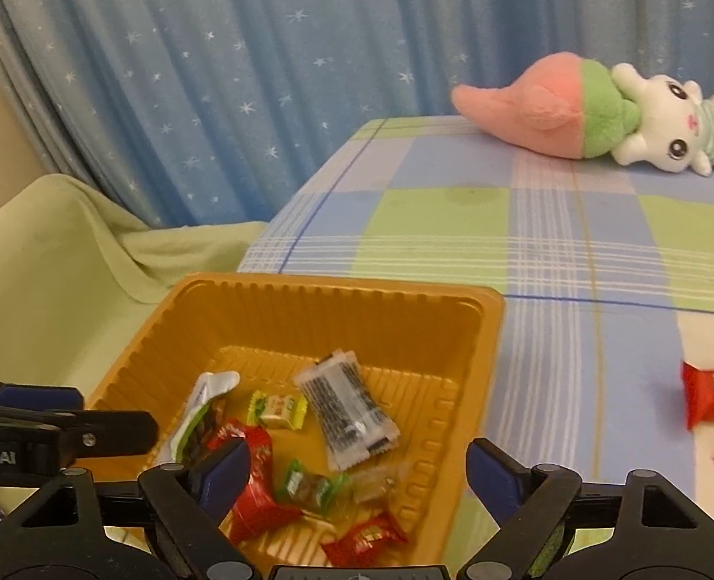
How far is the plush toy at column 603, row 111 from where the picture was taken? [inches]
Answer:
From where the picture was taken, the plush toy at column 603, row 111 is about 16.2 inches away.
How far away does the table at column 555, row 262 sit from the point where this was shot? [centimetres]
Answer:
The estimated depth of the table at column 555, row 262 from the camera is 36.4 centimetres.
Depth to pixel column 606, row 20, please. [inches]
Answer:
The distance between the lens and pixel column 606, row 20 is 19.0 inches.
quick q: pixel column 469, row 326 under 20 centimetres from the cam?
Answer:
no
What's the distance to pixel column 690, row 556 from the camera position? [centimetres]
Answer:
Pixel column 690, row 556 lies at roughly 4.6 centimetres from the camera.
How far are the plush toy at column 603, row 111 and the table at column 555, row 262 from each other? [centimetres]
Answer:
Taking depth into account, the plush toy at column 603, row 111 and the table at column 555, row 262 are 21.0 centimetres apart.
